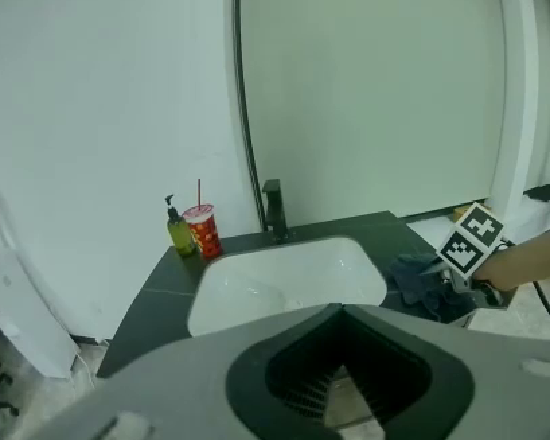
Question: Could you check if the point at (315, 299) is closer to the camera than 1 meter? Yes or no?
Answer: Yes

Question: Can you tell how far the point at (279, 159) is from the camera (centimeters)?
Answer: The camera is 85.5 centimeters from the point at (279, 159).

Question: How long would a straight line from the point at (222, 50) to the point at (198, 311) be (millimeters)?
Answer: Roughly 735 millimeters in a straight line.

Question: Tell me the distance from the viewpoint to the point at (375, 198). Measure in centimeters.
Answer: It's roughly 93.0 centimeters from the lens.

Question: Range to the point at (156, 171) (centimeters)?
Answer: That's 71.6 centimeters.

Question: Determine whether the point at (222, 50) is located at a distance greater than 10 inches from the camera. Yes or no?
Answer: Yes

